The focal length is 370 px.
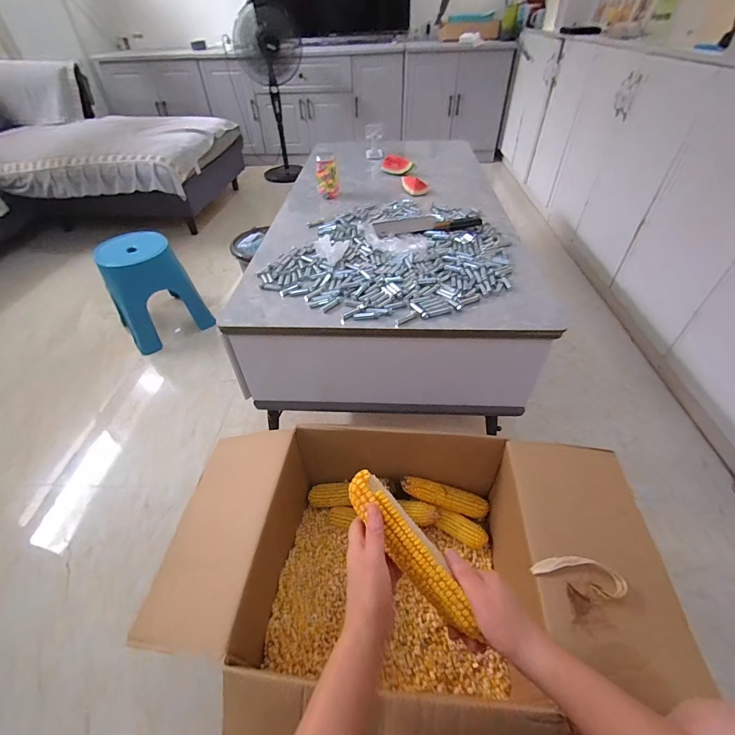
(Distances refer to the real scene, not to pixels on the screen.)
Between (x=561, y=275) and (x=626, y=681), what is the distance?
200.0 cm

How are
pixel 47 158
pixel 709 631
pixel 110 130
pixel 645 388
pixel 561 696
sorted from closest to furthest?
pixel 561 696 < pixel 709 631 < pixel 645 388 < pixel 47 158 < pixel 110 130

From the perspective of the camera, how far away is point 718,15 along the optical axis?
3.459 ft

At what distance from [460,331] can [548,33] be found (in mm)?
2357

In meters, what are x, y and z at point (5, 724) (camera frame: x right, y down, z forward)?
(-0.679, 0.669, 0.688)

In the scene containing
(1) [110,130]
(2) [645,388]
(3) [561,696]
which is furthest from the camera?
(1) [110,130]

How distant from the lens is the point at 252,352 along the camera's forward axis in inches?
32.02

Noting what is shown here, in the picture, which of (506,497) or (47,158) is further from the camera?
(47,158)

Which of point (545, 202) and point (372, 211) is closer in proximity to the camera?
point (372, 211)

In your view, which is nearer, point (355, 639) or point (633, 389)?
point (355, 639)

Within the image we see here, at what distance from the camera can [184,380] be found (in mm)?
1330

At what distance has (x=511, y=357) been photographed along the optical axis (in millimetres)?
766

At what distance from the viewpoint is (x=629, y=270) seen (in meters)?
1.42

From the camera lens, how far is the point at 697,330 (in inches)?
43.48

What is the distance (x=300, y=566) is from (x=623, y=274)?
1548mm

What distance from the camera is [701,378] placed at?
3.695ft

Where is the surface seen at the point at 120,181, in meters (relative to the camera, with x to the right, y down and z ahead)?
(-1.188, -0.898, 1.765)

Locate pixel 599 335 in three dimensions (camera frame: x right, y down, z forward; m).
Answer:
(1.031, -0.144, 1.625)

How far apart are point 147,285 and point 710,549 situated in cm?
183.9

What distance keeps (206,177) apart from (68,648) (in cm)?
219.3

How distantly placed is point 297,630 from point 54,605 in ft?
1.90

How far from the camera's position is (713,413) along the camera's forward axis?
103.8 cm

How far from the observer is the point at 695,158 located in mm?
1069
